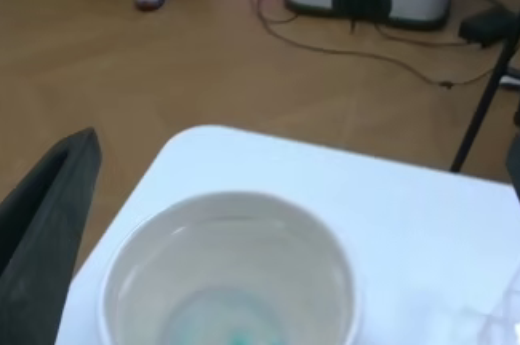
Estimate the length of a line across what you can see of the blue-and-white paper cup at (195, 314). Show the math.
True size ~ 7.1 cm
Endpoints: (103, 314), (356, 314)
Size in the image = 356 - 103 = 253 px
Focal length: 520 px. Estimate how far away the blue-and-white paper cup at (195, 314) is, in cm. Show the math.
Distance from the camera = focal length * true size / size in the image = 520 * 7.1 / 253 = 14.6 cm
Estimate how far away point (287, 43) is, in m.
1.727
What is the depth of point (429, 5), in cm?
172.6
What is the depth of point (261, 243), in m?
0.170
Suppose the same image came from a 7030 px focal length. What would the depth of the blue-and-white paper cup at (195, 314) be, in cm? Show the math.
Distance from the camera = focal length * true size / size in the image = 7030 * 7.1 / 253 = 197.3 cm
